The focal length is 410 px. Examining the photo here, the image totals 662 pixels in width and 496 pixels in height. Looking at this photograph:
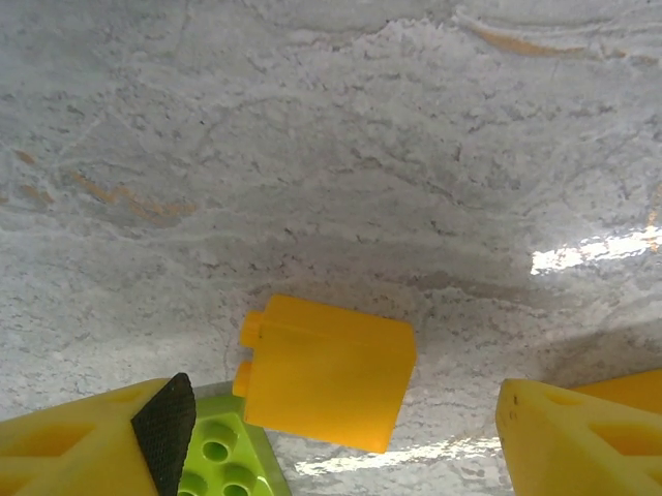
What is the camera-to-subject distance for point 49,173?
104 mm

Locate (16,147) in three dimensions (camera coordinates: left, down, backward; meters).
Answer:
(0.081, -0.026, -0.102)

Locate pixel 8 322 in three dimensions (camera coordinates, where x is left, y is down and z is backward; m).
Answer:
(0.098, 0.022, -0.121)

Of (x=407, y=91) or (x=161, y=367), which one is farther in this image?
(x=161, y=367)

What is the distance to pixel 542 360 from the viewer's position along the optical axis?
109 mm

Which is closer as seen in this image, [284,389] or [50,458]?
[50,458]

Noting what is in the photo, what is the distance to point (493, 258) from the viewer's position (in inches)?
3.97

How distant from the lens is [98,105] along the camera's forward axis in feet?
0.32

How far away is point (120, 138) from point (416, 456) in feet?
0.40

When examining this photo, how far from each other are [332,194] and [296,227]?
0.041 ft

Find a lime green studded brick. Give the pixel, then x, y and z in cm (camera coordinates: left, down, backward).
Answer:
(222, 460), at (3.3, 6.2, -11.8)

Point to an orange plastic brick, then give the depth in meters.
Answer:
(329, 372), 0.098 meters

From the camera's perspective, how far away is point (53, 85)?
0.10 meters

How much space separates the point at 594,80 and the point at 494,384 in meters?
0.08

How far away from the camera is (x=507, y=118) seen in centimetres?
9.0

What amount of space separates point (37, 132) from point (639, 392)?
0.17m

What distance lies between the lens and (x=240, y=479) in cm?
12.0

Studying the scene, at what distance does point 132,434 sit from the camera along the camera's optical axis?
6.9cm

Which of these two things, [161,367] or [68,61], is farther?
[161,367]
